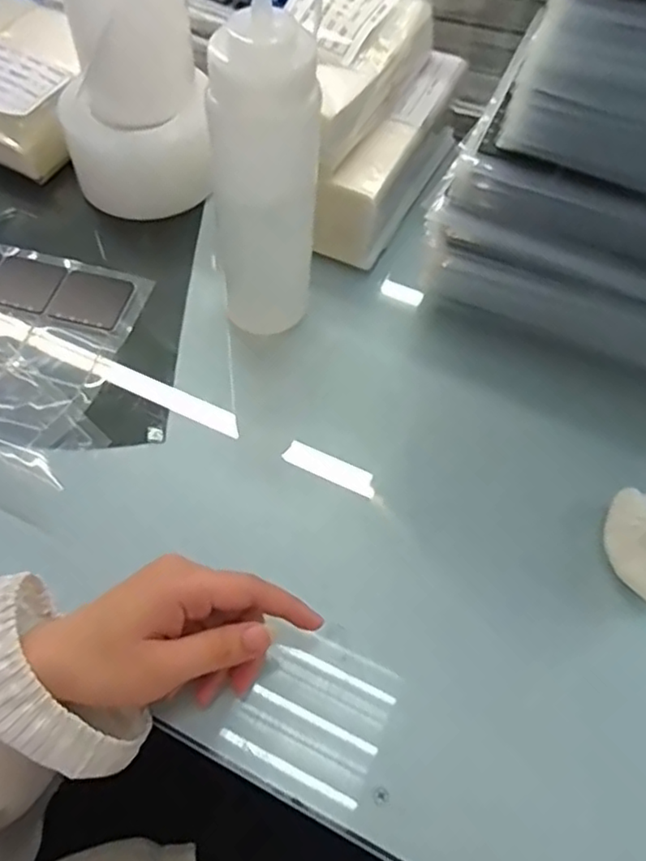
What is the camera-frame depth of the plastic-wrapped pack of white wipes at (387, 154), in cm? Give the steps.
Edge pixels: (455, 55), (324, 256)
Real span across the view ≈ 19.4 cm
Apparent span = √((455 - 324)² + (256 - 55)²) = 240 px
Focal length ≈ 640 px
Depth = focal length · real span / apparent span = 640 · 19.4 / 240 = 51.7 cm
